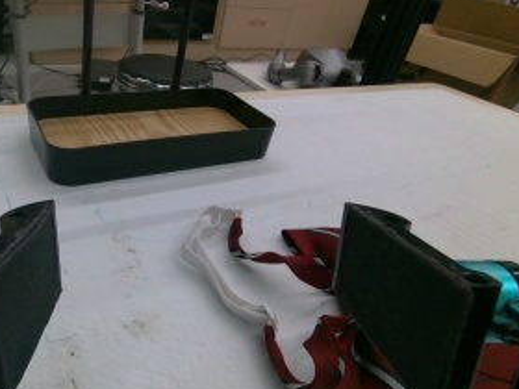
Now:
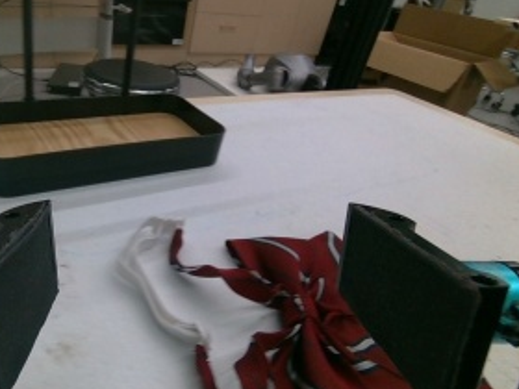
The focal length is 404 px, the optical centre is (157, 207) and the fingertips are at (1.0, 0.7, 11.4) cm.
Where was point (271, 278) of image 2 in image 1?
[330, 266]
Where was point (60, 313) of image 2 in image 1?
[131, 294]
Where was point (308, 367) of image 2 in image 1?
[373, 349]
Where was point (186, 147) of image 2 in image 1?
[236, 140]
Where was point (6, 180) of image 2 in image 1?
[69, 170]
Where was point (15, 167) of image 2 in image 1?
[78, 157]
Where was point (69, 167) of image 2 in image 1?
[127, 158]
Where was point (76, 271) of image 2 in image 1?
[143, 255]
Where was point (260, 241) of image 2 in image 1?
[317, 231]
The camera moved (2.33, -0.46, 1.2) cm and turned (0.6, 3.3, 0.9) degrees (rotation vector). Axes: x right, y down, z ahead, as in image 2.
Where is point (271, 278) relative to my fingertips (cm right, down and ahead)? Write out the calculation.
Match in image 1: (330, 266)
Lens distortion: small
With the camera's turn undone = (330, 266) rotated by (-0.6, -3.3, -0.9) degrees = (304, 266)
Shift in x = 304 - 271 = 33 px
Pixels from centre = 304 - 157 = 147 px
Depth = (focal length * move right - pixels from centre * move ahead) / shift = (404 * 2.33 - 147 * 1.2) / 33 = (941.32 - 176.4) / 33 = 764.92 / 33 = 23.2 cm
Right of the camera = (x - centre x) * depth / focal length = (271 - 157) * 23.2 / 404 = 6.5 cm
Down from the camera = (y - centre y) * depth / focal length = (278 - 207) * 23.2 / 404 = 4.1 cm
Offset = (right, down, depth) - fingertips = (6.5, 4.1, 23.2) - (1.0, 0.7, 11.4) = (5.5, 3.4, 11.8) cm
Between the fingers? no
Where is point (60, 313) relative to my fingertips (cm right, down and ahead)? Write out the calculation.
Match in image 1: (131, 294)
Lens distortion: small
With the camera's turn undone = (131, 294) rotated by (-0.6, -3.3, -0.9) degrees = (109, 299)
Shift in x = 109 - 60 = 49 px
Pixels from centre = 109 - 157 = -48 px
Depth = (focal length * move right - pixels from centre * move ahead) / shift = (404 * 2.33 - (-48) * 1.2) / 49 = (941.32 - (-57.6)) / 49 = 998.92 / 49 = 20.4 cm
Right of the camera = (x - centre x) * depth / focal length = (60 - 157) * 20.4 / 404 = -4.9 cm
Down from the camera = (y - centre y) * depth / focal length = (313 - 207) * 20.4 / 404 = 5.4 cm
Offset = (right, down, depth) - fingertips = (-4.9, 5.4, 20.4) - (1.0, 0.7, 11.4) = (-5.9, 4.7, 9.0) cm
Between the fingers? no
